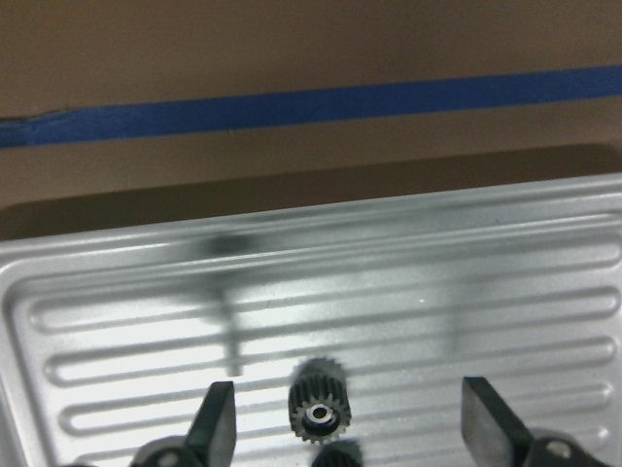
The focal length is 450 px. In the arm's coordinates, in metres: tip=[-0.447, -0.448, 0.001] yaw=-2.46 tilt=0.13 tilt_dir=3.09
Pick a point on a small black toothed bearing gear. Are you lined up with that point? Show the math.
Small black toothed bearing gear: at (321, 415)
Spot straight below the gripper: (346, 395)
Error right in the picture ~ -0.008 m
Error up in the picture ~ -0.007 m
Picture right, in the arm's axes = (cos(yaw), sin(yaw)) = (cos(-2.46), sin(-2.46)) = (-0.777, -0.630)
Picture up, in the arm's axes = (-sin(yaw), cos(yaw)) = (0.630, -0.777)
Move = error right * picture right + error up * picture up = -0.008 * (-0.777, -0.630) + (-0.007) * (0.630, -0.777) = (0.002, 0.010) m
New position = tip + move = (-0.447, -0.448) + (0.002, 0.010) = (-0.445, -0.438) m
Distance to move = sqrt(0.002**2 + 0.010**2) = 0.010 m
Lined up (within 0.02 m)? 0.010 < 0.02, so yes
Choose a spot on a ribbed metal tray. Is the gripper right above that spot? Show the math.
Ribbed metal tray: at (424, 291)
Spot straight below the gripper: (346, 395)
Error right in the picture ~ 0.030 m
Error up in the picture ~ 0.035 m
Picture right, in the arm's axes = (cos(yaw), sin(yaw)) = (cos(-2.46), sin(-2.46)) = (-0.777, -0.630)
Picture up, in the arm's axes = (-sin(yaw), cos(yaw)) = (0.630, -0.777)
Move = error right * picture right + error up * picture up = 0.030 * (-0.777, -0.630) + 0.035 * (0.630, -0.777) = (-0.001, -0.046) m
New position = tip + move = (-0.447, -0.448) + (-0.001, -0.046) = (-0.448, -0.494) m
Distance to move = sqrt((-0.001)**2 + (-0.046)**2) = 0.046 m
Lined up (within 0.02 m)? 0.046 >= 0.02, so no
